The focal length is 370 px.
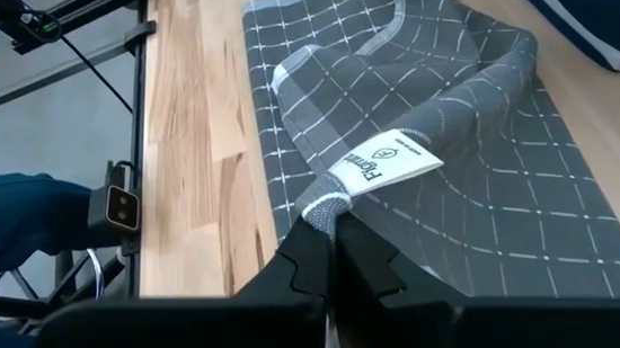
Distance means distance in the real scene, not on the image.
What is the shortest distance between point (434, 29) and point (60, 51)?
92.33 inches

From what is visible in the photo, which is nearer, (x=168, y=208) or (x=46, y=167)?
(x=168, y=208)

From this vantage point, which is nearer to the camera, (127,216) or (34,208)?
(127,216)

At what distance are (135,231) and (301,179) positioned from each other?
0.634 ft

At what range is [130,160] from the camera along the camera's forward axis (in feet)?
1.507

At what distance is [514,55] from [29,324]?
1.329 metres

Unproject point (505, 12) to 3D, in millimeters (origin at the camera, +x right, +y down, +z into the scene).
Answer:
(206, -170, 387)

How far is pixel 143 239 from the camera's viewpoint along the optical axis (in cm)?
39.8

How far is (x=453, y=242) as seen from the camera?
0.911 ft

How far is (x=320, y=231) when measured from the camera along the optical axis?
8.6 centimetres

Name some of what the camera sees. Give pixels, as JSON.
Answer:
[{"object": "white label", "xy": [384, 163]}]

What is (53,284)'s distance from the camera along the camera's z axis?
3.812ft

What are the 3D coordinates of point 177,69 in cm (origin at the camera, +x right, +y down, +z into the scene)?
(-18.9, -14.9, 50.7)

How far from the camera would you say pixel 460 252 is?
27.7cm

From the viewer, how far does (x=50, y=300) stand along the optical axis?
1.052 m

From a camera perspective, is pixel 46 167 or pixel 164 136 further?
pixel 46 167

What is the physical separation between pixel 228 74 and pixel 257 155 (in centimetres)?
13.9

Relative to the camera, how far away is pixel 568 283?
265 millimetres
